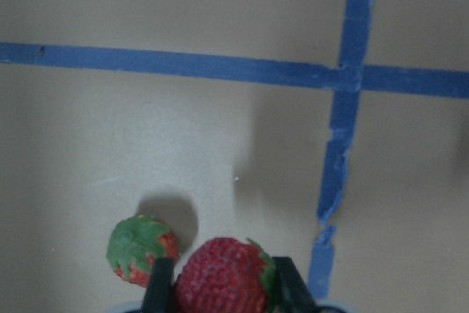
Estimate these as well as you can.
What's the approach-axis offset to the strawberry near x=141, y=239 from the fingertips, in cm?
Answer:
1.6
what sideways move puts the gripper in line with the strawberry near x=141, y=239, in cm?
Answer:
left by 3.4
